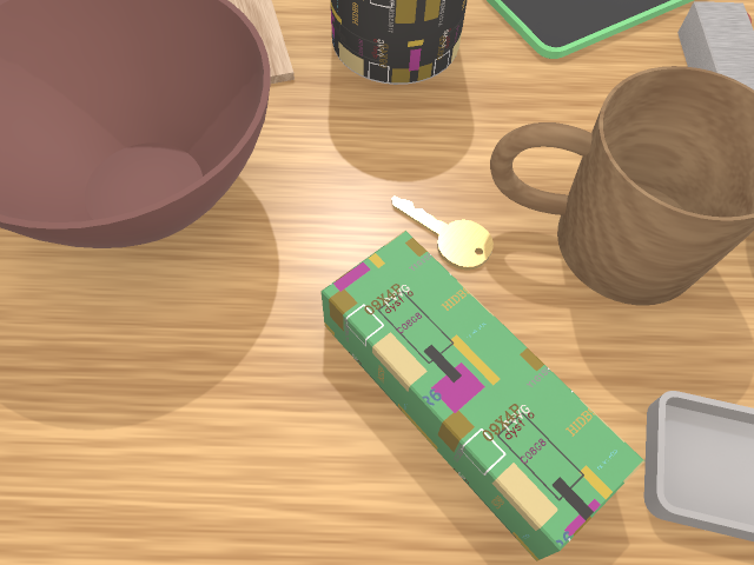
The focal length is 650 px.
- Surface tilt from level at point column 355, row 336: 89 degrees
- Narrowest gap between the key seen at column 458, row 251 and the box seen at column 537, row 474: 0.8 in
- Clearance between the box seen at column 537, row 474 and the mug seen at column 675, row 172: 1.9 in
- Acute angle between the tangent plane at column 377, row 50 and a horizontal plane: 90 degrees
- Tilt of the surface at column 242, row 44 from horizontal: 73 degrees
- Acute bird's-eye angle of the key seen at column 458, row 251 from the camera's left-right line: 29 degrees
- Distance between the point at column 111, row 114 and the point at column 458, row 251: 7.3 in
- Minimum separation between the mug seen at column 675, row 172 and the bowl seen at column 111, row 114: 3.9 in
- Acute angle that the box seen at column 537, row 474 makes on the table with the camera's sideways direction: 49 degrees
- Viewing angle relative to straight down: 29 degrees
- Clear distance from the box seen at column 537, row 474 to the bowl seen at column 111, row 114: 2.2 in
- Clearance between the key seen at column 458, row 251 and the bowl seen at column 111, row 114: 3.0 in
